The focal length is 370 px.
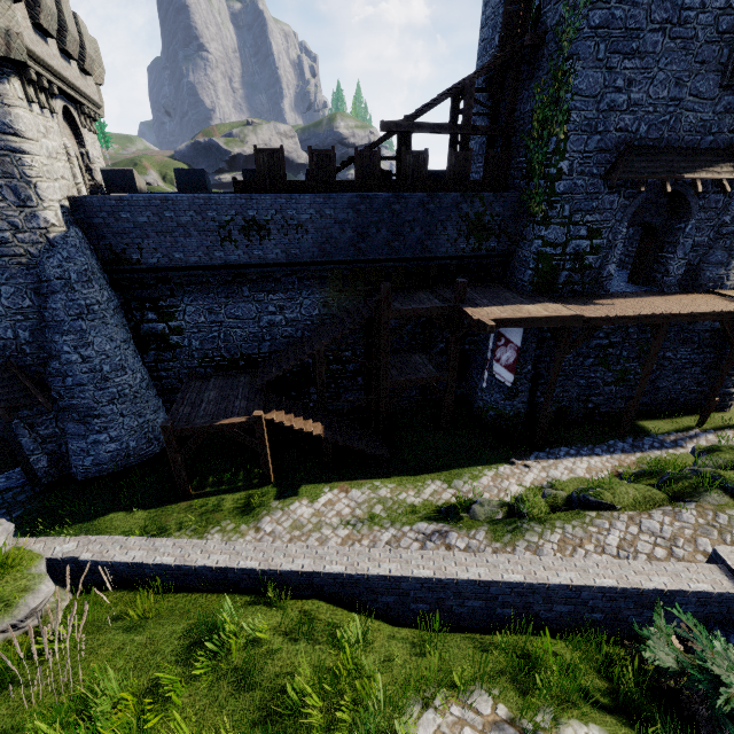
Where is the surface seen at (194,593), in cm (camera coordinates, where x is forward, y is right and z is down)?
(637, -300, 393)

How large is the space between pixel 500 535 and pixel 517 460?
16.1 ft

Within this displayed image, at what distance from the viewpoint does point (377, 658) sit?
5.29 m

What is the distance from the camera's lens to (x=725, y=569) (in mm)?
6254

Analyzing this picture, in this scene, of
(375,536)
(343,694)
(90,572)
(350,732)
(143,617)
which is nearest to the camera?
(350,732)

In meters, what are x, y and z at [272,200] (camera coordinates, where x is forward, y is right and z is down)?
(14.28, -3.68, -6.49)

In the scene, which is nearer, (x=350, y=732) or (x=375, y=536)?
(x=350, y=732)

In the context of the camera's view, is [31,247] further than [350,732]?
Yes

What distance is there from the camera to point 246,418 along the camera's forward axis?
41.9 ft

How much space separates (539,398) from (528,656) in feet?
43.2

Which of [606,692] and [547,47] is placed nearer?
[606,692]

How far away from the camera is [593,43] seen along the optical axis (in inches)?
485

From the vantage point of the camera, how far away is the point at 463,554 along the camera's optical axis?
257 inches

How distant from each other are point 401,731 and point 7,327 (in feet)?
53.0

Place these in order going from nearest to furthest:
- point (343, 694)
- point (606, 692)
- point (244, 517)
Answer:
point (343, 694) < point (606, 692) < point (244, 517)

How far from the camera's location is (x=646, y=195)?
48.1 feet

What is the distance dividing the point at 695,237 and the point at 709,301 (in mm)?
2840

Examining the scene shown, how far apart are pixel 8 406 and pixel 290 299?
1069 cm

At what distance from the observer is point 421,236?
16.1 meters

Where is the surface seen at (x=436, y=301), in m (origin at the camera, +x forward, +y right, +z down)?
(15.26, 2.88, -2.74)

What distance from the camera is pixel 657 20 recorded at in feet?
40.2

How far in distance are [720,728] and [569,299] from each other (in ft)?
45.3

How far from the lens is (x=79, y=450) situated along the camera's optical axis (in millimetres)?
14484
